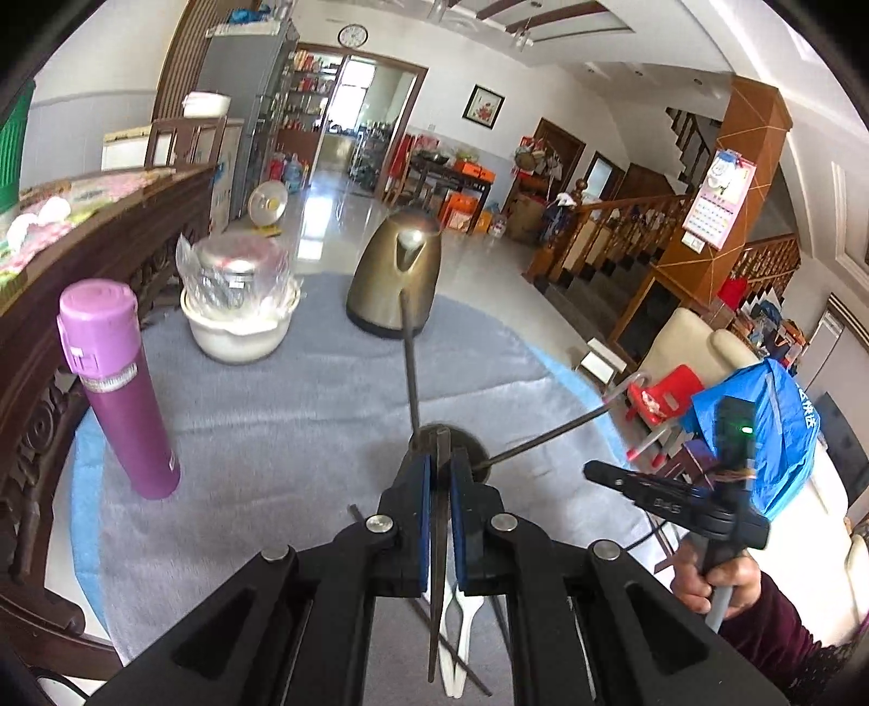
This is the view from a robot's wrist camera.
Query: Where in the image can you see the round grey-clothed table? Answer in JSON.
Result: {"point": [270, 434]}
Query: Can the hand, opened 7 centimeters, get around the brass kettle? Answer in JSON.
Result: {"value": false}
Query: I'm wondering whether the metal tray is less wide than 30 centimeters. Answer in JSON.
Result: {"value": null}
